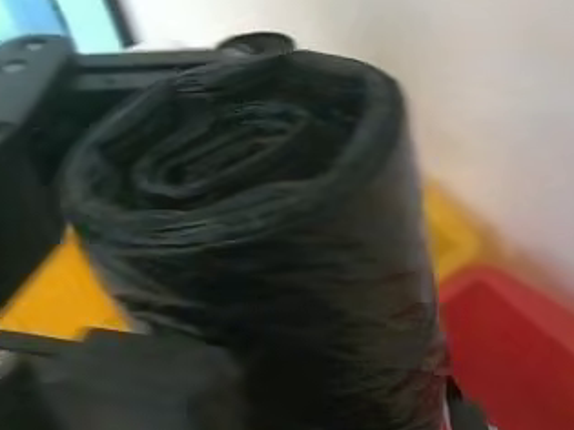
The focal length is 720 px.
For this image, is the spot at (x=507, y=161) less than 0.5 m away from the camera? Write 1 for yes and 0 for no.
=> 1
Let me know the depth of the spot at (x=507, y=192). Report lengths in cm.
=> 34.1 cm.
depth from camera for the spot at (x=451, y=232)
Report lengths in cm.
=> I'd say 36.4 cm.
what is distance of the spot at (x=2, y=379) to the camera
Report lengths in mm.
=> I'd say 86 mm.
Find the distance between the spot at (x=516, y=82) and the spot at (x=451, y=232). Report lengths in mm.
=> Around 89 mm.
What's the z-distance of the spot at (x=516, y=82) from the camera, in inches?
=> The camera is 12.0 in from the spot at (x=516, y=82).
